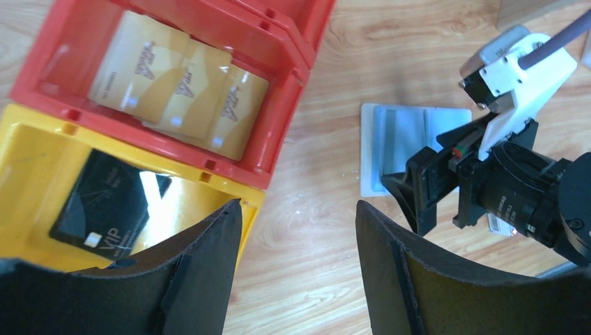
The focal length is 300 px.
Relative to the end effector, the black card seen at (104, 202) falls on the left.
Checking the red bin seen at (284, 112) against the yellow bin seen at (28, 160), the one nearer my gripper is the red bin.
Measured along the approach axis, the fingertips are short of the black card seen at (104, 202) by 5.9 centimetres.
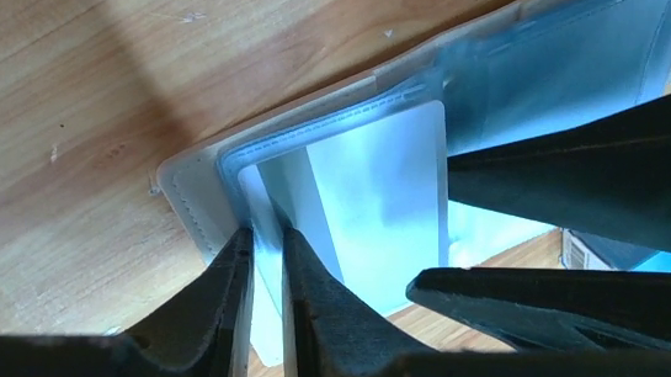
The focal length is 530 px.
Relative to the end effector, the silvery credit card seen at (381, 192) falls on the right.
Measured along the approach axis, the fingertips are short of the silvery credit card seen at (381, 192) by 0.9 centimetres.
